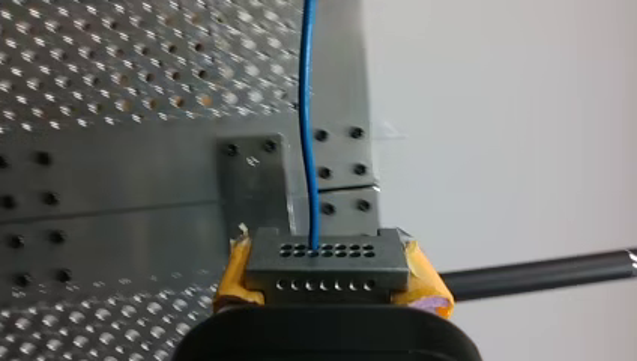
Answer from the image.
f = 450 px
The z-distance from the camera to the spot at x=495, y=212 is 16.8 in.
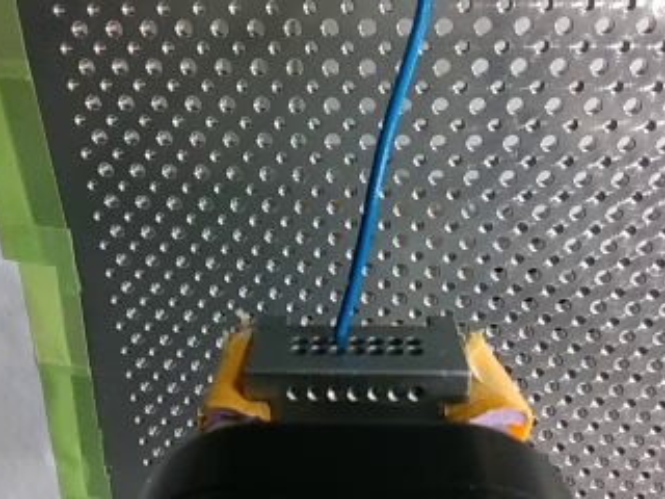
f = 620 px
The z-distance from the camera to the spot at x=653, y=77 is 12.7 in.
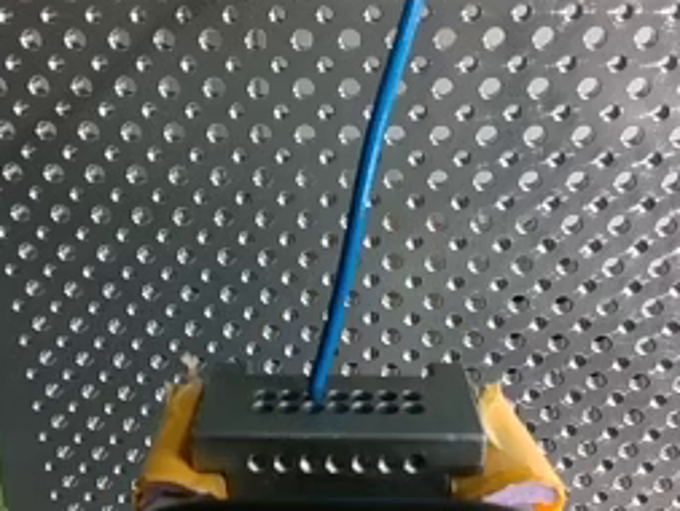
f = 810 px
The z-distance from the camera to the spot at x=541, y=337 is 15.4 in.
